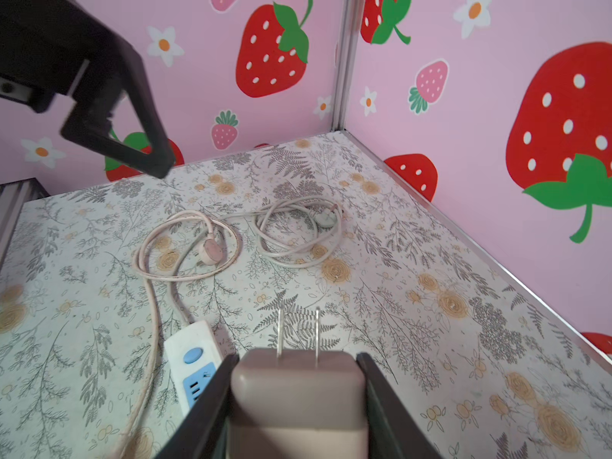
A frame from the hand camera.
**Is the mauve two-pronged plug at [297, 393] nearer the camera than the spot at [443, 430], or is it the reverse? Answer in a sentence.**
Out of the mauve two-pronged plug at [297, 393] and the spot at [443, 430], closest to the camera is the mauve two-pronged plug at [297, 393].

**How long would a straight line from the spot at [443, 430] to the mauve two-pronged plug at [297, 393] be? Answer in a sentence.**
A straight line from the spot at [443, 430] to the mauve two-pronged plug at [297, 393] would be 30.3 cm long.

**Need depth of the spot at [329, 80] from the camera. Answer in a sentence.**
From where the picture was taken, the spot at [329, 80] is about 67.4 cm away.

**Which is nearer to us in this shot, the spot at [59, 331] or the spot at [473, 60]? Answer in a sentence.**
Comparing the spot at [59, 331] and the spot at [473, 60], the smaller distance from the camera belongs to the spot at [59, 331].

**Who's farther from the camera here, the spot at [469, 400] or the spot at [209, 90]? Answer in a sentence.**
Out of the spot at [469, 400] and the spot at [209, 90], the one further from the camera is the spot at [209, 90].

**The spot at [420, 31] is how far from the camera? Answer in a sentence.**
Seen from the camera, the spot at [420, 31] lies at a depth of 47.0 cm.

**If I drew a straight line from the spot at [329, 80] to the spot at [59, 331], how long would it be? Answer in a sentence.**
The distance from the spot at [329, 80] to the spot at [59, 331] is 71.5 cm.

